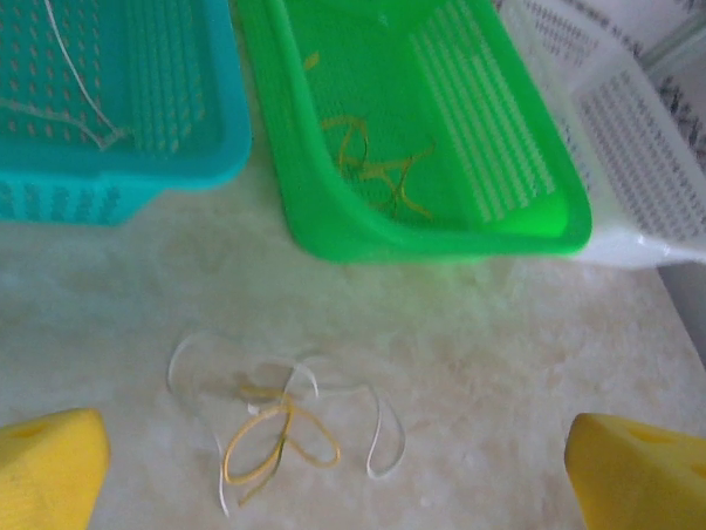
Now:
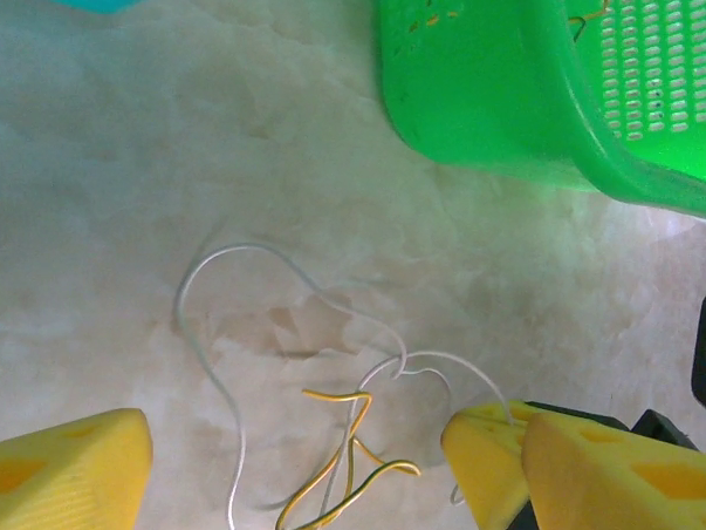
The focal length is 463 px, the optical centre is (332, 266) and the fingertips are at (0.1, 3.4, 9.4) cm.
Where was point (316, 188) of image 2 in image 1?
[255, 295]
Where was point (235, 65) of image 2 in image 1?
[192, 234]
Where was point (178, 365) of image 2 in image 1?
[176, 412]
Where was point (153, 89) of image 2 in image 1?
[145, 257]
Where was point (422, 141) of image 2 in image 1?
[321, 253]
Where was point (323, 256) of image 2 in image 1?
[266, 336]
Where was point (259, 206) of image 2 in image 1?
[217, 312]
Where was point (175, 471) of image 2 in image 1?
[182, 480]
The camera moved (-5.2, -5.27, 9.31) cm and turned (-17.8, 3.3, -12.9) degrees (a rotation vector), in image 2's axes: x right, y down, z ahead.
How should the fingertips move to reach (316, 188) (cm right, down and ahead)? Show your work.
Same point in image 1: (255, 295)
Lens distortion: small
Without the rotation = (255, 295) rotated by (17.8, -3.3, 12.9) degrees = (236, 127)
Disparity in x = 236 - 316 = -80 px
Pixels from centre = 236 - 332 = -96 px
Depth = (focal length × move right - pixels from centre × move ahead) / disparity = (463 × (-5.2) - (-96) × 9.31) / (-80) = (-2407.6 - (-893.76)) / (-80) = -1513.84 / (-80) = 18.9 cm
Right of the camera = (x - centre x) × depth / focal length = (316 - 332) × 18.9 / 463 = -0.7 cm
Down from the camera = (y - centre y) × depth / focal length = (188 - 266) × 18.9 / 463 = -3.2 cm
From the fingertips = (right, down, depth) - fingertips = (-0.7, -3.2, 18.9) - (0.1, 3.4, 9.4) = (-0.8, -6.6, 9.5) cm
Between the fingers? no
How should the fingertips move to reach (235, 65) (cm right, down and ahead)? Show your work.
Same point in image 1: (192, 234)
Lens distortion: small
Without the rotation = (192, 234) rotated by (17.8, -3.3, 12.9) degrees = (178, 42)
Disparity in x = 178 - 235 = -57 px
Pixels from centre = 178 - 332 = -154 px
Depth = (focal length × move right - pixels from centre × move ahead) / disparity = (463 × (-5.2) - (-154) × 9.31) / (-57) = (-2407.6 - (-1433.74)) / (-57) = -973.86 / (-57) = 17.1 cm
Right of the camera = (x - centre x) × depth / focal length = (235 - 332) × 17.1 / 463 = -3.6 cm
Down from the camera = (y - centre y) × depth / focal length = (65 - 266) × 17.1 / 463 = -7.4 cm
From the fingertips = (right, down, depth) - fingertips = (-3.6, -7.4, 17.1) - (0.1, 3.4, 9.4) = (-3.7, -10.8, 7.7) cm
Between the fingers? no
